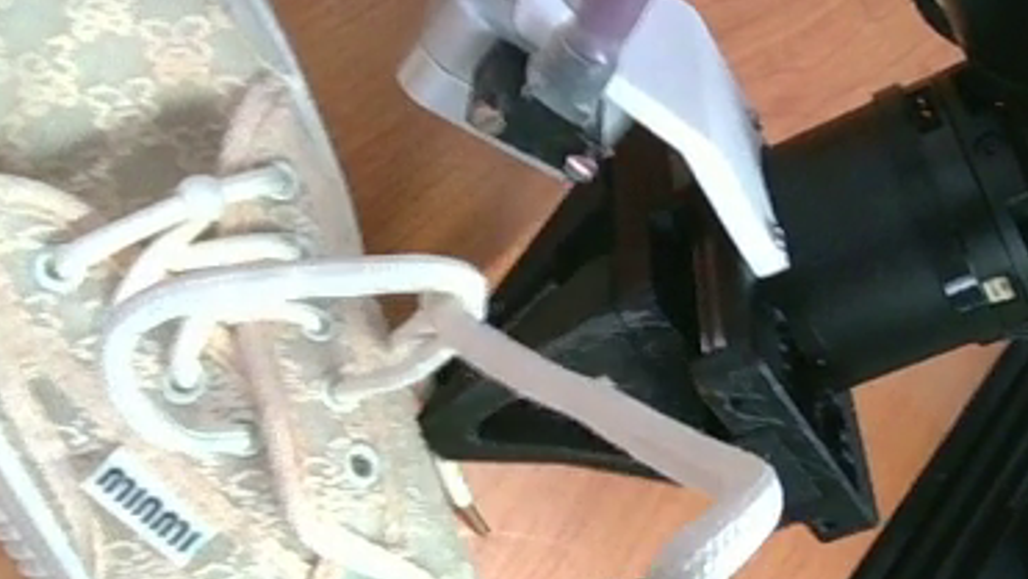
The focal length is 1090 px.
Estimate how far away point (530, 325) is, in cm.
23.1
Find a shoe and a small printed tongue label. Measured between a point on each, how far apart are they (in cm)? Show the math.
Shoe: at (54, 117), depth ≈ 21.8 cm
Small printed tongue label: at (134, 497), depth ≈ 20.5 cm
Offset in the image plane ≈ 7.7 cm
Depth offset = 21.8 − 20.5 = 1.3 cm
Straight-line distance = √(offset in the image plane² + depth offset²) = √(7.7² + 1.3²) = 7.8 cm
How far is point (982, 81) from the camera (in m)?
0.196
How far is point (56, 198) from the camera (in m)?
0.206
